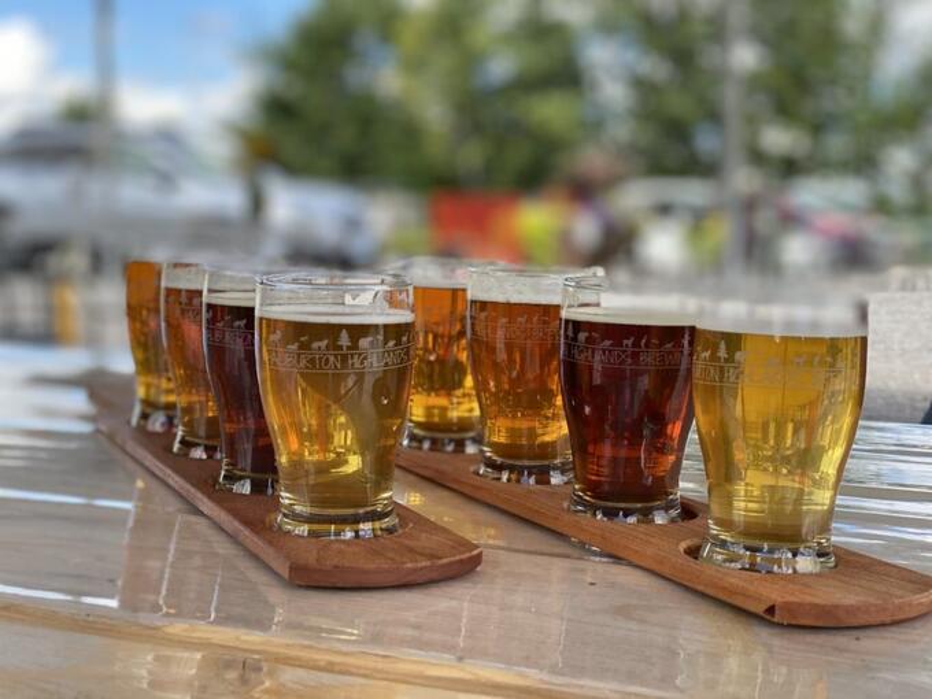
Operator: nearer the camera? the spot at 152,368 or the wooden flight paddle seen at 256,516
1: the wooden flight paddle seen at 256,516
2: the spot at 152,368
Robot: 1
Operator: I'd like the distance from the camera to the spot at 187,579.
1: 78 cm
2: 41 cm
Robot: 1
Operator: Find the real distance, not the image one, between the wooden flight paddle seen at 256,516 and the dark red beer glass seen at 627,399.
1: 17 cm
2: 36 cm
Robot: 1
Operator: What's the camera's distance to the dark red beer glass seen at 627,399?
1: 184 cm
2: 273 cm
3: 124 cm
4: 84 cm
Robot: 4
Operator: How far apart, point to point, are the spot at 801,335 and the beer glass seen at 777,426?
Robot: 4 cm
